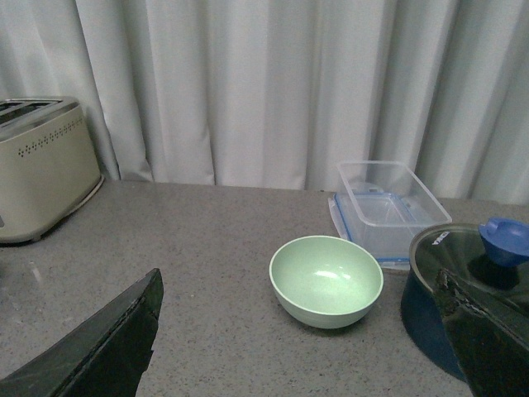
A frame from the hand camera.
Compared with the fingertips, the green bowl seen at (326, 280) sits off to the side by 74 millimeters to the right.
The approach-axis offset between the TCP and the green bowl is 252 millimeters.
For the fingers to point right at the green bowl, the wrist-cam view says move down.
